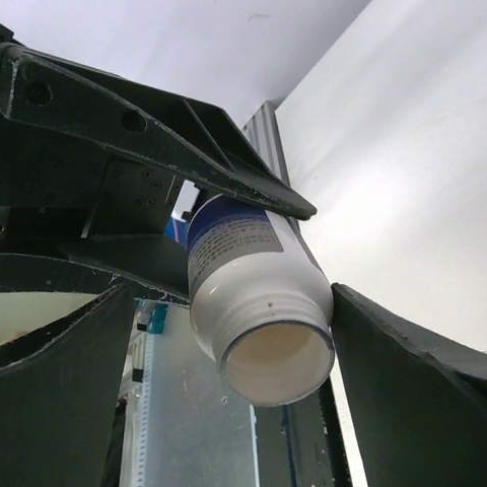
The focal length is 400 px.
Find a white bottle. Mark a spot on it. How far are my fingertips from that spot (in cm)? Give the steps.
Where the fingertips would meet: pixel (230, 290), depth ≈ 14.9 cm
White bottle: pixel (260, 289), depth ≈ 11.9 cm
Forward = object depth - fingertip depth = 11.9 - 14.9 = -3.0 cm
Right of the fingertips ≈ 0.9 cm
Down from the fingertips ≈ -0.4 cm
Distance = √(forward² + right² + down²) = √((-3.0)² + 0.9² + (-0.4)²) = 3.2 cm
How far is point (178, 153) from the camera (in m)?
0.154
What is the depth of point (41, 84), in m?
0.135
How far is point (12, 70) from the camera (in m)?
0.127
